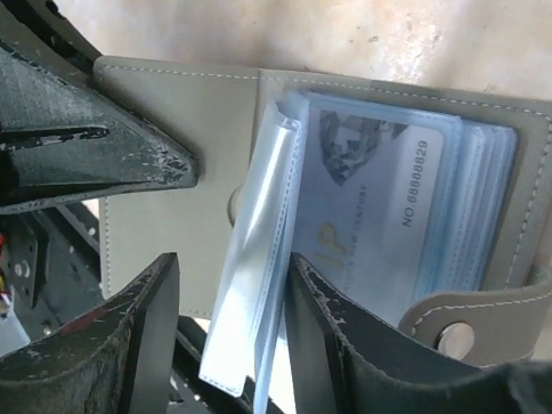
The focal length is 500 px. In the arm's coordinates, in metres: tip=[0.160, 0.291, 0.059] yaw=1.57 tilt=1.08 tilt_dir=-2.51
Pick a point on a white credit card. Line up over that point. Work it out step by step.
White credit card: pixel (373, 160)
Spot straight below the gripper: (231, 263)
Gap right in the image ≈ 0.029 m
Gap up in the image ≈ 0.031 m
Image right, in the arm's axes = (cos(yaw), sin(yaw)) = (cos(1.57), sin(1.57)) = (0.001, 1.000)
Image up, in the arm's axes = (-sin(yaw), cos(yaw)) = (-1.000, 0.001)
Move = gap right · image right + gap up · image up = 0.029 · (0.001, 1.000) + 0.031 · (-1.000, 0.001) = (-0.031, 0.029) m
Goal = tip + move = (0.160, 0.291) + (-0.031, 0.029) = (0.129, 0.320) m
Length of the move = √((-0.031)² + 0.029²) = 0.042 m
Already lined up (within 0.02 m)? 0.042 ≥ 0.02, so no
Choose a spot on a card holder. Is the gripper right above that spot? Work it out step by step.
Card holder: pixel (202, 99)
Spot straight below the gripper: (231, 263)
Gap right in the image ≈ -0.028 m
Gap up in the image ≈ 0.052 m
Image right, in the arm's axes = (cos(yaw), sin(yaw)) = (cos(1.57), sin(1.57)) = (0.001, 1.000)
Image up, in the arm's axes = (-sin(yaw), cos(yaw)) = (-1.000, 0.001)
Move = gap right · image right + gap up · image up = -0.028 · (0.001, 1.000) + 0.052 · (-1.000, 0.001) = (-0.052, -0.028) m
Goal = tip + move = (0.160, 0.291) + (-0.052, -0.028) = (0.108, 0.263) m
Length of the move = √((-0.052)² + (-0.028)²) = 0.059 m
Lined up (within 0.02 m)? 0.059 ≥ 0.02, so no
